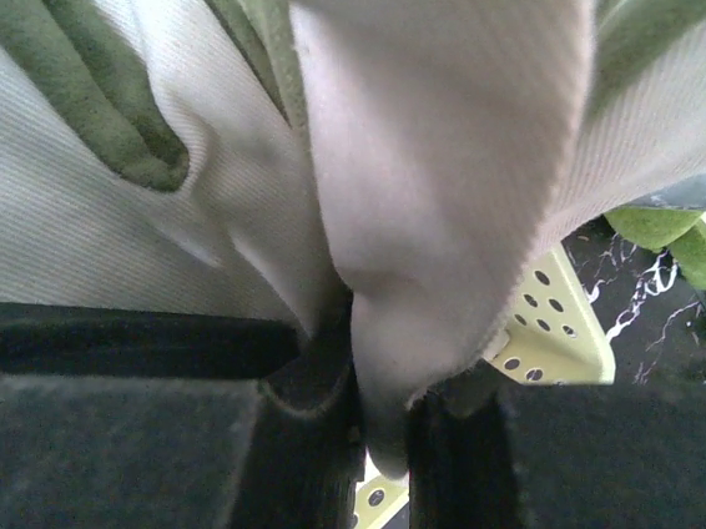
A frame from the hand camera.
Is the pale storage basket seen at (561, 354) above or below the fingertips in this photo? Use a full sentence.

In the photo, the pale storage basket seen at (561, 354) is below the fingertips.

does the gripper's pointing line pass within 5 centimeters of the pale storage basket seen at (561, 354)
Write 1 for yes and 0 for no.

0

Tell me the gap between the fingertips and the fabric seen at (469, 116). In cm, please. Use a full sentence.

The gap between the jaw tips and the fabric seen at (469, 116) is about 9.9 centimeters.

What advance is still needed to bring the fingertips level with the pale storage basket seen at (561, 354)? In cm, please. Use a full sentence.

Projected onto the approach axis, the distance from the fingertips to the pale storage basket seen at (561, 354) comes to 1.7 centimeters.

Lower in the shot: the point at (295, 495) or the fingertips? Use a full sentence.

In the shot, the point at (295, 495) appears lower than the fingertips.

